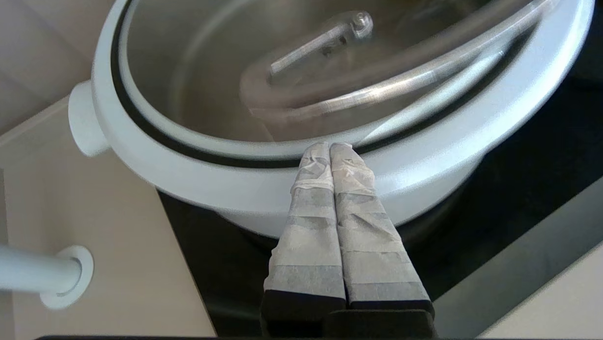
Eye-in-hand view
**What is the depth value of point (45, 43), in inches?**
I'd say 13.0 in.

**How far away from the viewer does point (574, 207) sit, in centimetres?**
I'd estimate 23.0 cm.

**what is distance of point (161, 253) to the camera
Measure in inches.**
Roughly 11.3 in.

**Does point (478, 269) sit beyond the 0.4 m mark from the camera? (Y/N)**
N

